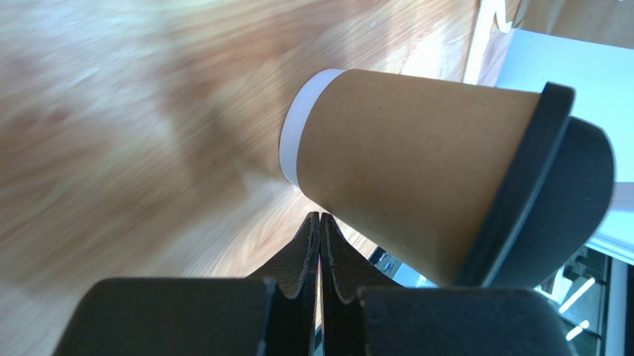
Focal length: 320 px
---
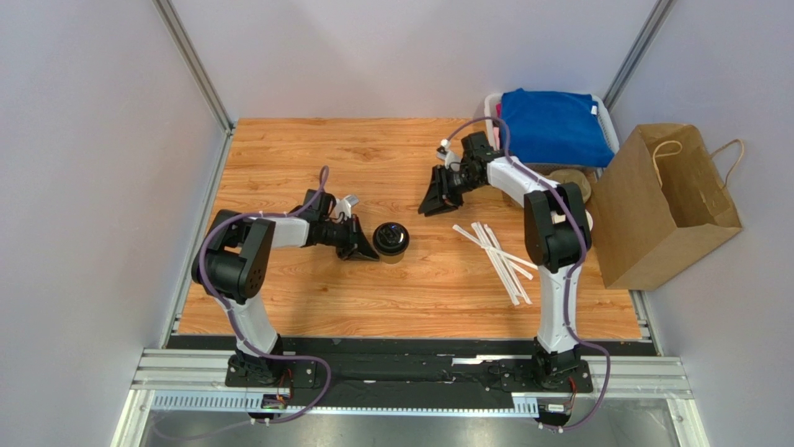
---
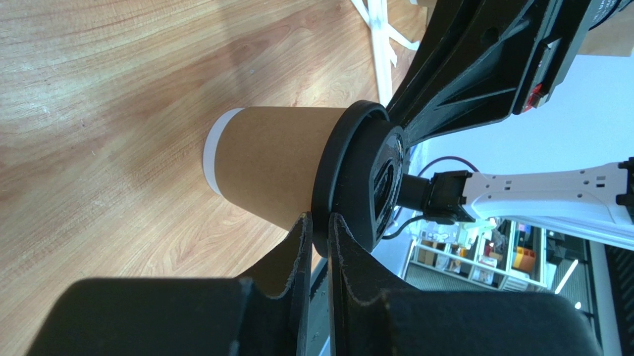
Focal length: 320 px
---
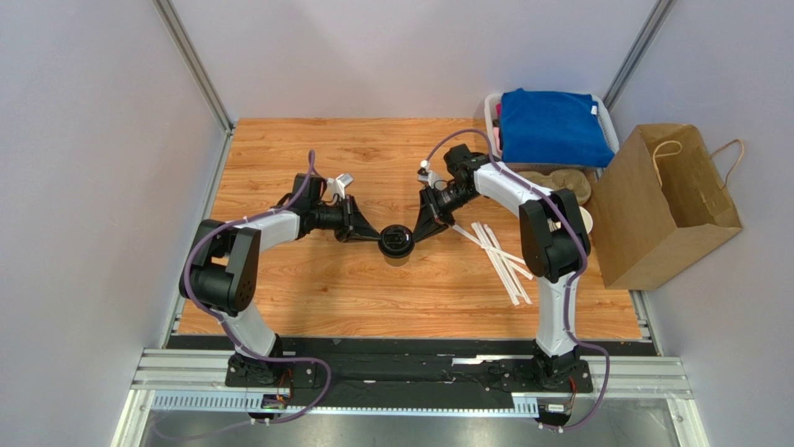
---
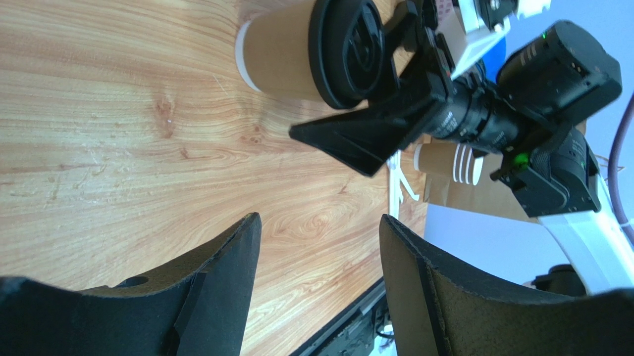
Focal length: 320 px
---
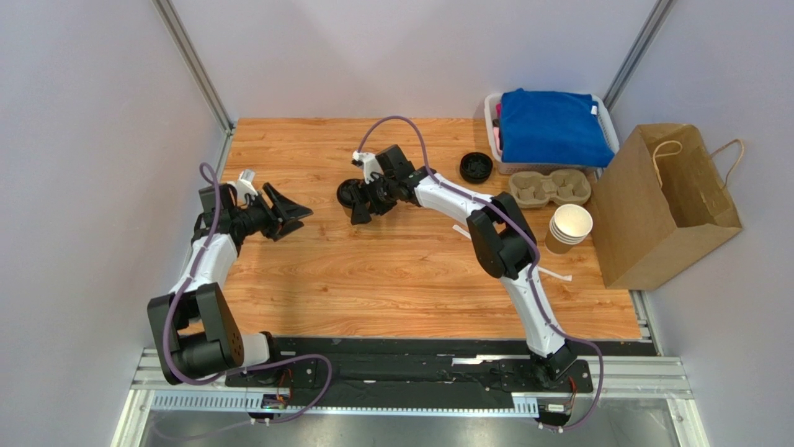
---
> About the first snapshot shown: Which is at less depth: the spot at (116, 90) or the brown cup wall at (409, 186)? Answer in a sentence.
Of the two, the spot at (116, 90) and the brown cup wall at (409, 186), the one nearest the camera is the spot at (116, 90).
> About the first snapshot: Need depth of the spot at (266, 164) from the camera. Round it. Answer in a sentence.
As far as I can tell, the spot at (266, 164) is 14cm from the camera.
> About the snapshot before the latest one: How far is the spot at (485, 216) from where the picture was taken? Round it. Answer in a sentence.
Measured from the camera, the spot at (485, 216) is 86cm away.
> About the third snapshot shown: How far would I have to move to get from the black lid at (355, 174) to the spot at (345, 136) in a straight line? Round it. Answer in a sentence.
Taking depth into account, the black lid at (355, 174) and the spot at (345, 136) are 2cm apart.
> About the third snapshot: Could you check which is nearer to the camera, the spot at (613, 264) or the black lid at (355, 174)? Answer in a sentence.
Of the black lid at (355, 174) and the spot at (613, 264), the one nearer the lens is the black lid at (355, 174).
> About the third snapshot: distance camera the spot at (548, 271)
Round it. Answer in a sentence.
Measured from the camera, the spot at (548, 271) is 407cm away.
